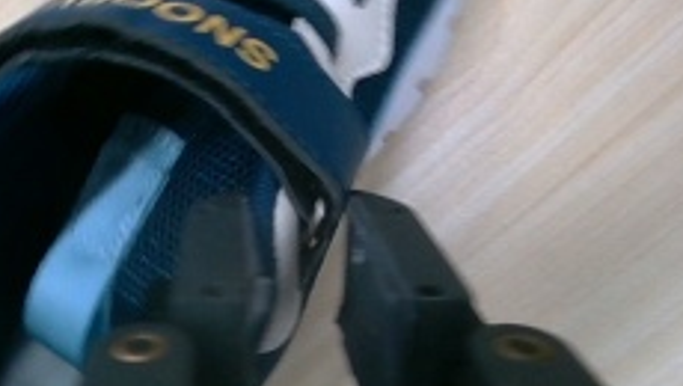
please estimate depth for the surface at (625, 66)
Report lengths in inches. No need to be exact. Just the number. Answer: 8
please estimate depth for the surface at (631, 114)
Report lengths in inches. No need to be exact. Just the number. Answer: 8
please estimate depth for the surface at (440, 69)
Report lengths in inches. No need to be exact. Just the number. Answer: 8
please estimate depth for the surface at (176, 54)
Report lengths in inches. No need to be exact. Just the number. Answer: 4
